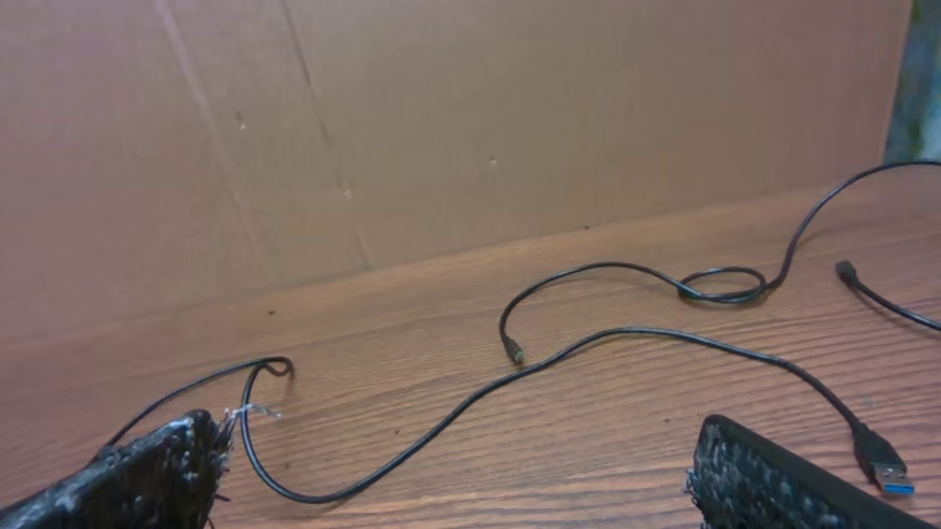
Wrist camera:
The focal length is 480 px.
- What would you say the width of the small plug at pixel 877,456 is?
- Around 2.1 centimeters, I'd say.
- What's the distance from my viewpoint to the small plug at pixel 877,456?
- Roughly 25.7 centimeters from the viewpoint.
